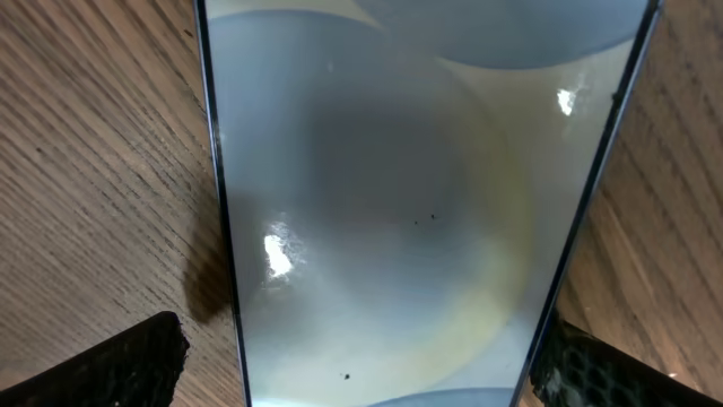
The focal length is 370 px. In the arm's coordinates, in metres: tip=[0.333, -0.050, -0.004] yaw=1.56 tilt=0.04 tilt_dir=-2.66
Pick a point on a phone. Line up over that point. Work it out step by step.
Phone: pixel (415, 117)
Spot straight below the gripper: (358, 333)
Offset right in the picture ≈ 0.011 m
Offset up in the picture ≈ 0.056 m
Picture right, in the arm's axes = (cos(yaw), sin(yaw)) = (cos(1.56), sin(1.56)) = (0.011, 1.000)
Picture up, in the arm's axes = (-sin(yaw), cos(yaw)) = (-1.000, 0.011)
Move = offset right × picture right + offset up × picture up = 0.011 × (0.011, 1.000) + 0.056 × (-1.000, 0.011) = (-0.056, 0.012) m
New position = tip + move = (0.333, -0.050) + (-0.056, 0.012) = (0.277, -0.038) m
Distance to move = √((-0.056)² + 0.012²) = 0.057 m
Already lined up (within 0.02 m)? 0.057 ≥ 0.02, so no
